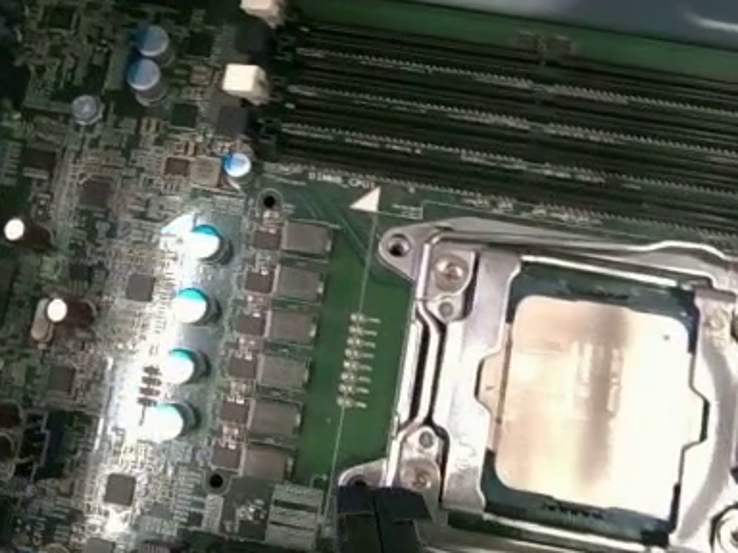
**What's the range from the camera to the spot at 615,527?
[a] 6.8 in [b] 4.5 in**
[a] 6.8 in

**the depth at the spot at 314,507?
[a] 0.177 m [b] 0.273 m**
[a] 0.177 m

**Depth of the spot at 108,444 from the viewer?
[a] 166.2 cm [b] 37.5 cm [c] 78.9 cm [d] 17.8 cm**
[d] 17.8 cm

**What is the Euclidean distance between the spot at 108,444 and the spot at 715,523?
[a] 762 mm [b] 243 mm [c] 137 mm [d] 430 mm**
[c] 137 mm

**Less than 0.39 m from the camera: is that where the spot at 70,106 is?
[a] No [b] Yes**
[b] Yes

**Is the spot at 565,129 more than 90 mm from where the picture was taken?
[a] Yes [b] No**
[a] Yes

